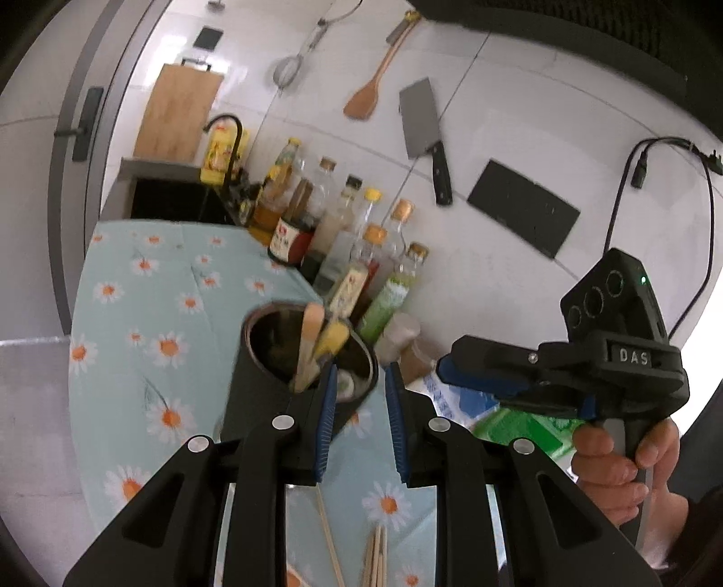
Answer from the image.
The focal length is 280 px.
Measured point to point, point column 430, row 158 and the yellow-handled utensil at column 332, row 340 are 0.41 meters apart.
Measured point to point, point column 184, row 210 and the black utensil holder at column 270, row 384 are 1.02 meters apart.
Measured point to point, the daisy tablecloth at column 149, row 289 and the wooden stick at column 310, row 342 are 0.33 meters apart.
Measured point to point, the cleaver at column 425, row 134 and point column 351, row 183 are 0.18 meters apart.
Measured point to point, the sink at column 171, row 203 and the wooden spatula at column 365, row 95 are 0.77 meters apart.
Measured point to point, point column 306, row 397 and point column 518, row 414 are 0.37 meters apart.
